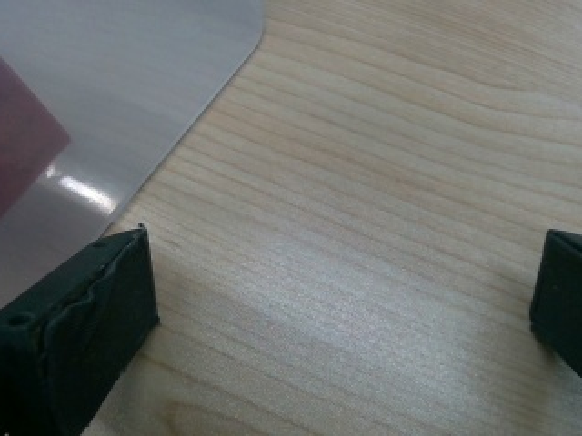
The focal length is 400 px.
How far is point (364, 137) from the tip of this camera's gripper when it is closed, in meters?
0.03

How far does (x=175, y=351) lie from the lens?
0.10m

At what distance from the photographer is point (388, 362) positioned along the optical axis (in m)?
0.09

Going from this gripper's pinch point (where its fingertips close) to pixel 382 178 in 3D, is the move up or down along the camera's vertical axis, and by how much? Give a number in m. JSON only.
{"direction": "up", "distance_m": 0.018}

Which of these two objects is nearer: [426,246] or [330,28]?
[426,246]

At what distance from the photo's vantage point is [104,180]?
0.12 metres

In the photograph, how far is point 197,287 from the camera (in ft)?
0.34

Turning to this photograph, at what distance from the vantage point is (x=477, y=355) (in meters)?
0.09

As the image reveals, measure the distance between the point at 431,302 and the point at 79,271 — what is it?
79 mm

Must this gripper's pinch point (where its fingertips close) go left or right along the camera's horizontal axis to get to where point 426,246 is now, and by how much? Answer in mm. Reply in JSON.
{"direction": "right", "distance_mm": 23}

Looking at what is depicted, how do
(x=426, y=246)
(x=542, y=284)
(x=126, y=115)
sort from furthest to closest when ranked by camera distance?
(x=126, y=115) > (x=426, y=246) > (x=542, y=284)

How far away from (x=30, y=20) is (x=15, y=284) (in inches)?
4.10

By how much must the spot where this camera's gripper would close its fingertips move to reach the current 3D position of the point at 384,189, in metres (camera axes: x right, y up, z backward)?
(0.014, 0.015, -0.001)

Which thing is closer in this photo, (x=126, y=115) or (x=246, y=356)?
(x=246, y=356)

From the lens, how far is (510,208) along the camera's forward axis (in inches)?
4.31

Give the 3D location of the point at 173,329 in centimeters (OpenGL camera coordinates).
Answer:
(-2.9, -2.7, -9.8)

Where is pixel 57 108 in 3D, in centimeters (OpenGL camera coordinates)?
(-7.5, 3.5, -12.9)

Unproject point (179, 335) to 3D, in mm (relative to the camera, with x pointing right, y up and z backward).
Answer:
(-27, -29, -97)

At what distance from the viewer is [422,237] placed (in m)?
0.11

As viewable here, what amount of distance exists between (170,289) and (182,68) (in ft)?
0.26

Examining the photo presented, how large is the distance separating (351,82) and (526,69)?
0.06 m

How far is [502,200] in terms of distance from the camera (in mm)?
111

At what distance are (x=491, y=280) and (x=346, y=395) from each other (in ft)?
0.16

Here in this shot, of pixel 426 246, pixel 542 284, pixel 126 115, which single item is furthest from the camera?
pixel 126 115

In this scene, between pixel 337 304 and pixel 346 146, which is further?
pixel 346 146

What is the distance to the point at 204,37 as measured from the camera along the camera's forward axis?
143 millimetres

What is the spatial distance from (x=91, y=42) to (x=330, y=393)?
0.14m
